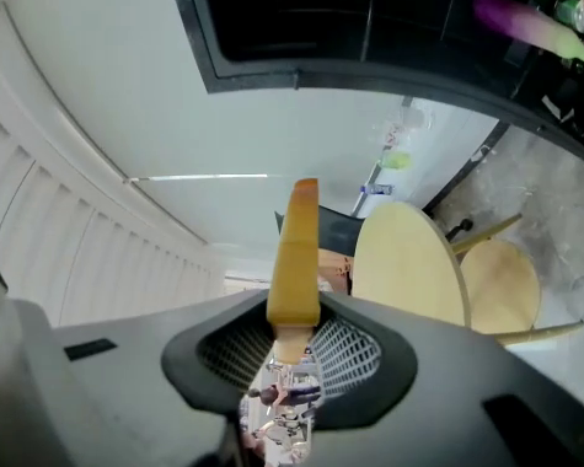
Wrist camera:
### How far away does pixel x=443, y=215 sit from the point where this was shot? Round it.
101 centimeters.

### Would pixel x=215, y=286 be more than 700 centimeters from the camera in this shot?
No.

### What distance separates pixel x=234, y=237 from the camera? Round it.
261 centimeters.

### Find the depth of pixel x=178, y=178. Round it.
134 centimeters.

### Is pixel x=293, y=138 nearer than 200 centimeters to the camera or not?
Yes.

